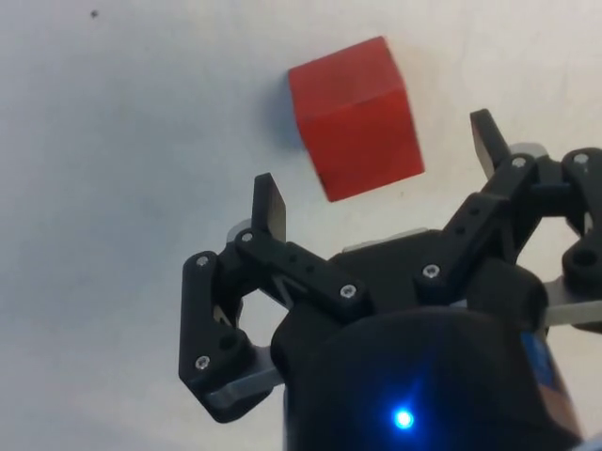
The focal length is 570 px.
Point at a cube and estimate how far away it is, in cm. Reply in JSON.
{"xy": [356, 116], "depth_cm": 24.6}
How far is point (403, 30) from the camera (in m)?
0.28
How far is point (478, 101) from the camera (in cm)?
30.7
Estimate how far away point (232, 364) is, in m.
0.15
